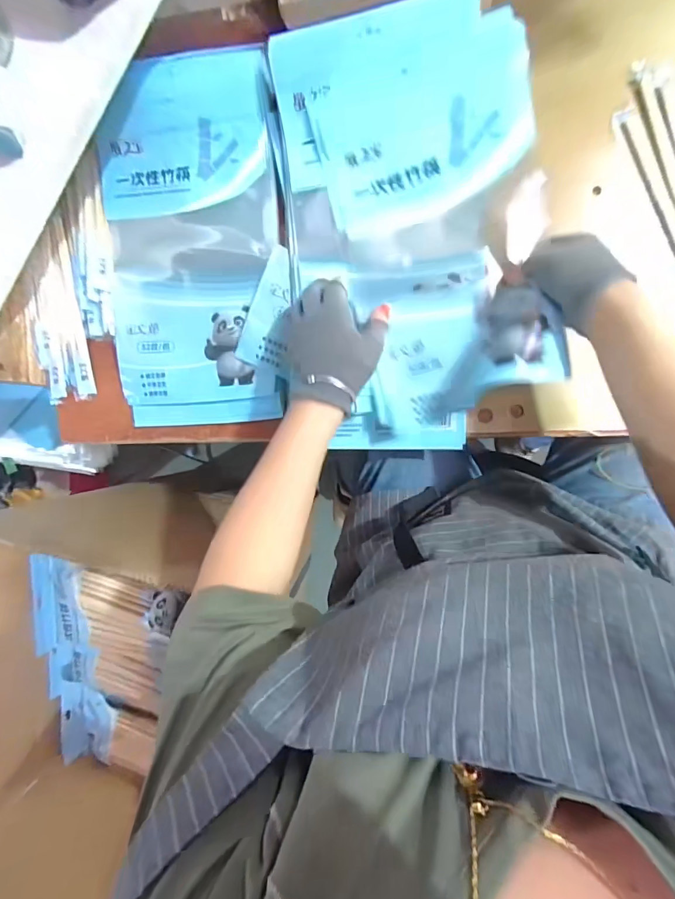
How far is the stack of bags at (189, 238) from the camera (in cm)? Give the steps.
Edges: (177, 53), (208, 424)
Real span ≈ 43.5 cm
Span in pixels = √((208 − 177)² + (424 − 53)²) = 372 px
Focal length ≈ 400 px
Depth = focal length × real span ÷ span in pixels = 400 × 43.5 ÷ 372 = 46.8 cm
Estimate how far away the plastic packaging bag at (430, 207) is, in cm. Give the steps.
Edges: (372, 41), (456, 410)
Real span ≈ 37.8 cm
Span in pixels = √((456 − 372)² + (410 − 41)²) = 378 px
Depth = focal length × real span ÷ span in pixels = 400 × 37.8 ÷ 378 = 40.0 cm
